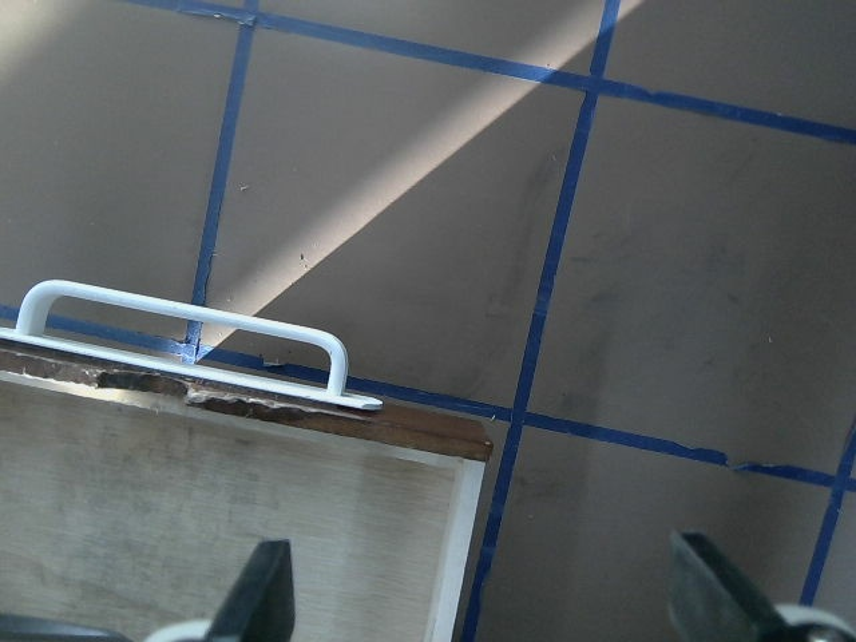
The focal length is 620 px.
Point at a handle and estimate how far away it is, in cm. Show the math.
Pixel: (36, 304)
Opposite edges: (20, 306), (347, 370)
Size in pixels = √((347 − 20)² + (370 − 306)²) = 333 px
Actual size ≈ 16.4 cm
Distance from the camera = focal length × actual size / size in pixels = 620 × 16.4 / 333 = 30.5 cm
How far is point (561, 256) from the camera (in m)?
0.432
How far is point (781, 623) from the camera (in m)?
0.110
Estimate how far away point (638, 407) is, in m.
0.441
